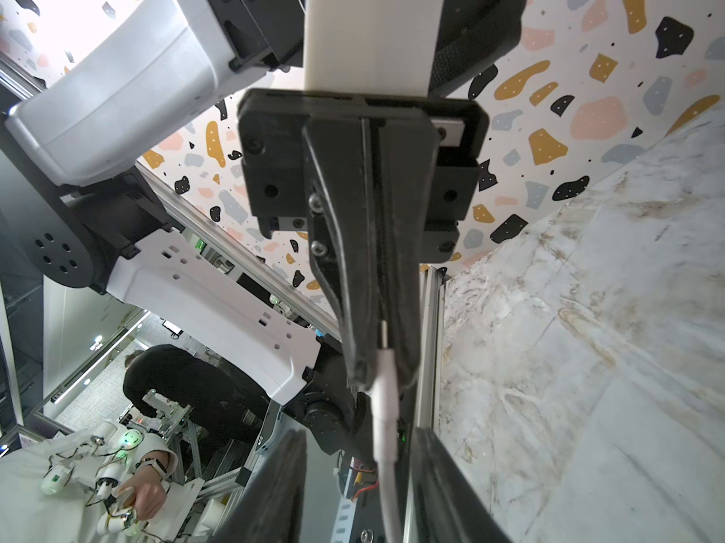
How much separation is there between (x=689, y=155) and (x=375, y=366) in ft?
1.335

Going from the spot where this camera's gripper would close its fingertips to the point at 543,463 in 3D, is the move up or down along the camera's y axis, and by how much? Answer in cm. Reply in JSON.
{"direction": "down", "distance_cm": 8.8}

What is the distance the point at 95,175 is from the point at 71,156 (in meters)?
0.019

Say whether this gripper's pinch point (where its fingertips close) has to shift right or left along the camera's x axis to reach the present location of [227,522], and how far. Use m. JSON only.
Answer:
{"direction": "left", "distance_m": 0.027}

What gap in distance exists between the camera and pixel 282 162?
11.6 centimetres

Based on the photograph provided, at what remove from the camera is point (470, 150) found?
130mm

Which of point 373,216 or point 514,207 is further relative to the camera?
point 514,207

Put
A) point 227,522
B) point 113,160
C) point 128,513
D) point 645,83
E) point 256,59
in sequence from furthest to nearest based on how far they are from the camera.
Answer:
point 128,513 > point 645,83 > point 113,160 > point 256,59 > point 227,522

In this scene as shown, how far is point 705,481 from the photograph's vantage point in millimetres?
168

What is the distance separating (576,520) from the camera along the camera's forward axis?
20.1 centimetres

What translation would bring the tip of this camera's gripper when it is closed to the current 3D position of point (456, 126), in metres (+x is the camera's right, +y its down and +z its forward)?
(0.038, -0.105, 0.027)

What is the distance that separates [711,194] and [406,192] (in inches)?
13.00

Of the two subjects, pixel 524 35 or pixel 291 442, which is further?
pixel 524 35

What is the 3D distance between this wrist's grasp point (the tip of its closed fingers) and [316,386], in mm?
223

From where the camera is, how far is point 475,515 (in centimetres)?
6.3

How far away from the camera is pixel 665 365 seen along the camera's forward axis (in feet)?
0.700

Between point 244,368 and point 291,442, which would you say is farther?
point 244,368

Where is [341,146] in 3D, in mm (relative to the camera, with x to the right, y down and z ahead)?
(-7, -37, 96)

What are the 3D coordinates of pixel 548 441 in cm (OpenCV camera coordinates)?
(14.7, 12.5, 24.2)

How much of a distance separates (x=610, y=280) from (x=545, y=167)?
22.8cm

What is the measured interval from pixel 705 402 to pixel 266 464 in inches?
10.18

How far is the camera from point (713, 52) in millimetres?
343

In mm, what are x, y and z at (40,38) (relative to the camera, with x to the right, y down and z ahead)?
(-548, -370, 510)

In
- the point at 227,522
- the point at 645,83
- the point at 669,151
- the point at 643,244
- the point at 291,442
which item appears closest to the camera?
the point at 227,522

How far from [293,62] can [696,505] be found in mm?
312

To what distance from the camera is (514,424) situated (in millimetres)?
274

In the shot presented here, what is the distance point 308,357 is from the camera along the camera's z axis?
12.61 inches
